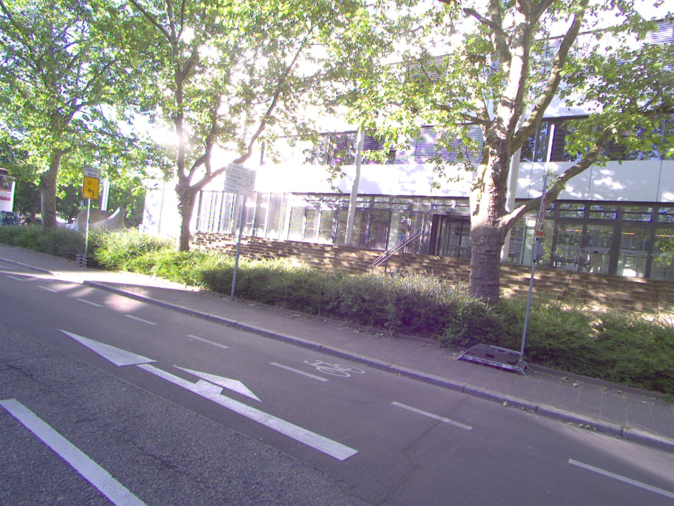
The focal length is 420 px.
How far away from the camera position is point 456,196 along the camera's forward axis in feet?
70.6

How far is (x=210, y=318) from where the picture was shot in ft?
29.9

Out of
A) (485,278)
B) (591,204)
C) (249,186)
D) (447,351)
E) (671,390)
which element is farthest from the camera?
(591,204)

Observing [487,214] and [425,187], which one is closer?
[487,214]

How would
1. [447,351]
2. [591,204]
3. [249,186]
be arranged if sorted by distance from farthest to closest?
[591,204]
[249,186]
[447,351]

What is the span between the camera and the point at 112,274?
47.1 ft

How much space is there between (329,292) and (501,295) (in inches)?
160

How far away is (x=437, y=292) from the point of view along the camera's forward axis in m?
8.94

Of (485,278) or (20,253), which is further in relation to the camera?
(20,253)

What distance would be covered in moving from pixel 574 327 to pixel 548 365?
0.92m

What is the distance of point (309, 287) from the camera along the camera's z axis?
10.7 metres

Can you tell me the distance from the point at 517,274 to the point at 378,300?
8.23 meters

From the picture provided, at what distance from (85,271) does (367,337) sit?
1115cm

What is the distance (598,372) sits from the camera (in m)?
6.81

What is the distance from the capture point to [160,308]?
9.98 meters

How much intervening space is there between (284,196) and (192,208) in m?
20.6

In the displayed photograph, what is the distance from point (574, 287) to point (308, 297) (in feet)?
30.9

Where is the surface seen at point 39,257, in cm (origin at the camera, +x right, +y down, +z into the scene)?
(-1211, 20, 1761)

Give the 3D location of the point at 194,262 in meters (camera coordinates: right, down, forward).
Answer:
(-4.58, 0.29, 13.65)

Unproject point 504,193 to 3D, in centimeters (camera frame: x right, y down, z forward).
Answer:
(351, -119, 855)

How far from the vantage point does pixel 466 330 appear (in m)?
7.92

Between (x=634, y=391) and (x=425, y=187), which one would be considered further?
(x=425, y=187)

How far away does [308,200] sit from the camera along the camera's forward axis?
27359mm
